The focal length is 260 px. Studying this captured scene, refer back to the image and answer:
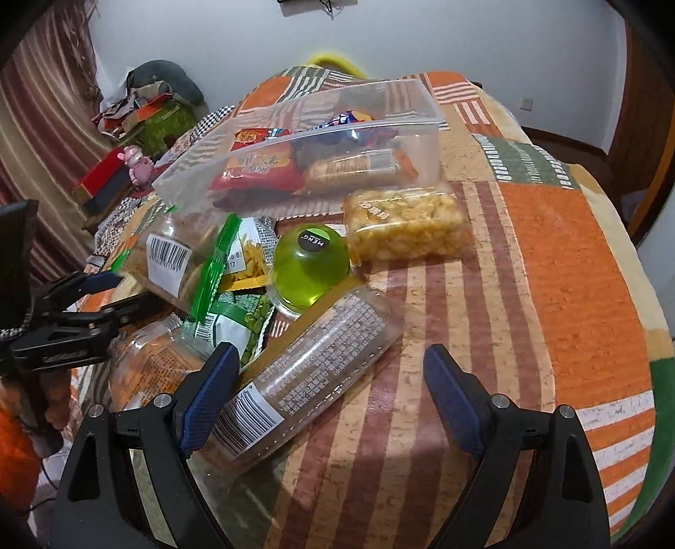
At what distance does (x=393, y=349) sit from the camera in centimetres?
12.3

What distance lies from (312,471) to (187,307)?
0.108 metres

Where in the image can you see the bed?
(561,262)

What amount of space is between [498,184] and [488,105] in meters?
0.399

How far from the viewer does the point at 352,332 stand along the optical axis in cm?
10.5

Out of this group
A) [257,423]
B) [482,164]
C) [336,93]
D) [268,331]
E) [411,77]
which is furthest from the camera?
[411,77]

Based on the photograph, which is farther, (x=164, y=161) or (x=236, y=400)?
(x=164, y=161)

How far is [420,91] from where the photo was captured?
179mm

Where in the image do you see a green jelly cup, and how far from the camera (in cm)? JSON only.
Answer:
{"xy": [312, 266], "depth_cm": 13.4}

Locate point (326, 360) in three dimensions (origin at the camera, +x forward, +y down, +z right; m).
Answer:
(0.101, 0.032, -0.001)

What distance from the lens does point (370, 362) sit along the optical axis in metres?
0.107

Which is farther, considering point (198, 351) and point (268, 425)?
point (198, 351)

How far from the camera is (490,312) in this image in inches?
4.78

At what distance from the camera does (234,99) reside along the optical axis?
133.6 cm

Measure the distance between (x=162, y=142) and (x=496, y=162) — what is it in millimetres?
1707

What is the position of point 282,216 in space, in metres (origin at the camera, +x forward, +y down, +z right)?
(0.217, -0.055, -0.041)

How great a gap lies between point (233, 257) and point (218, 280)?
2.0cm

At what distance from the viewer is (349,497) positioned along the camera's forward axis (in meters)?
0.081

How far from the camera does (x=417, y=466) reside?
3.27 inches

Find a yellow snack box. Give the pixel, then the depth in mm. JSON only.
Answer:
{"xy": [405, 228], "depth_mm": 141}
